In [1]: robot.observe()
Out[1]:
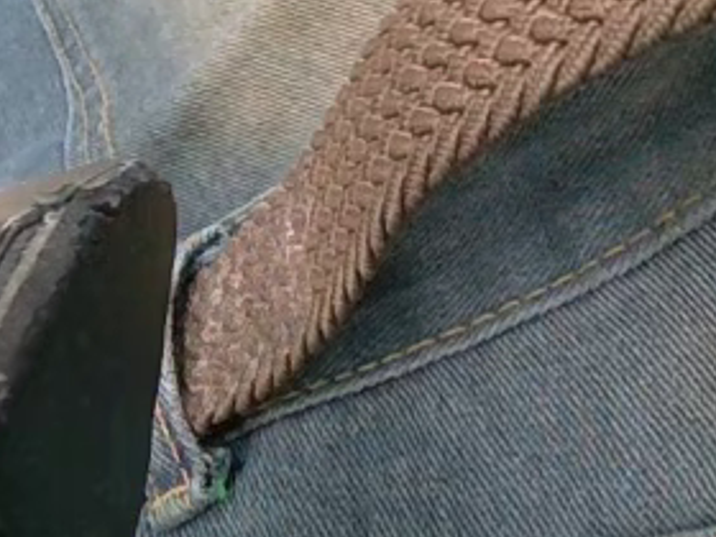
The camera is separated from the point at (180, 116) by 203 mm.
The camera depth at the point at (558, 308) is 121 mm.
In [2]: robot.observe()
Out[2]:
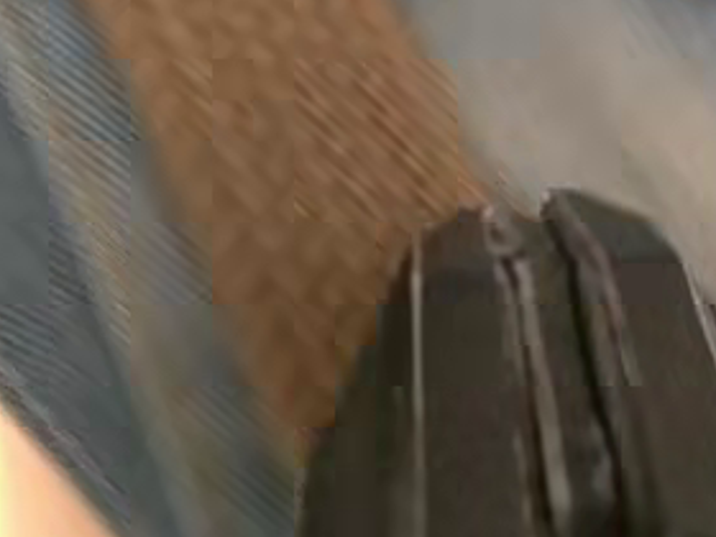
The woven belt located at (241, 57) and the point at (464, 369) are 45 mm apart.
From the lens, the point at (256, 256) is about 93 mm away.
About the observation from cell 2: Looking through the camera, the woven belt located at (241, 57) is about 97 mm away.
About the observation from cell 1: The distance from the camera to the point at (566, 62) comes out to 100 mm.
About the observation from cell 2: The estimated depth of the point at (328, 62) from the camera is 98 mm.
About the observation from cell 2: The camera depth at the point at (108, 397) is 99 mm.
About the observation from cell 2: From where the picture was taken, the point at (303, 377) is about 89 mm away.
